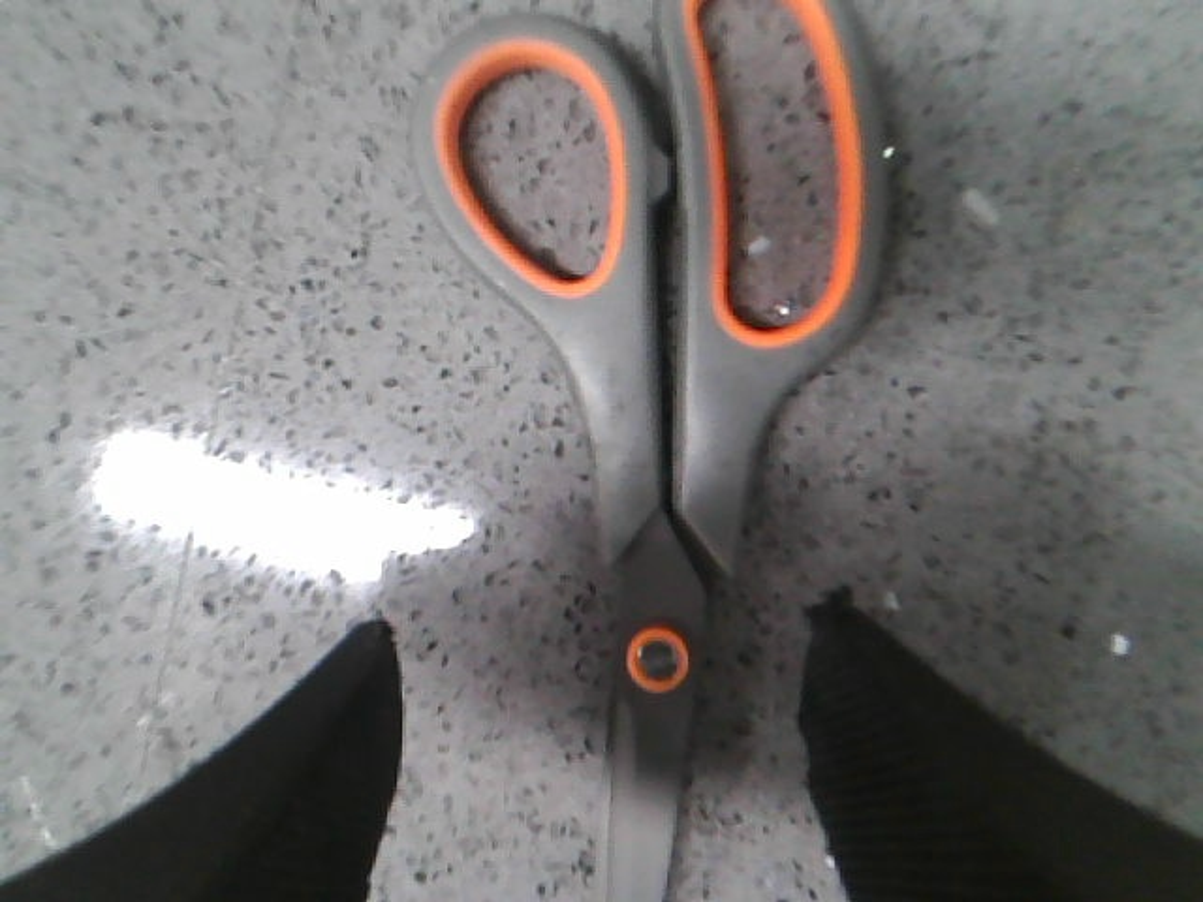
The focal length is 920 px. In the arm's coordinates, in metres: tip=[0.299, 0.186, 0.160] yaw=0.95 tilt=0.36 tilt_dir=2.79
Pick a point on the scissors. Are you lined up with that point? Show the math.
Scissors: at (673, 474)
Going straight down, the gripper lands at: (635, 612)
Error right in the image: about 0.008 m
Error up in the image: about 0.024 m
Image right, in the arm's axes = (cos(yaw), sin(yaw)) = (cos(0.95), sin(0.95)) = (0.582, 0.813)
Image up, in the arm's axes = (-sin(yaw), cos(yaw)) = (-0.813, 0.582)
Move = error right * image right + error up * image up = 0.008 * (0.582, 0.813) + 0.024 * (-0.813, 0.582) = (-0.015, 0.020) m
Target = tip + move = (0.299, 0.186) + (-0.015, 0.020) = (0.284, 0.206) m
Length of the move = sqrt((-0.015)^2 + 0.020^2) = 0.025 m
Lined up (within 0.02 m)? 0.025 >= 0.02, so no
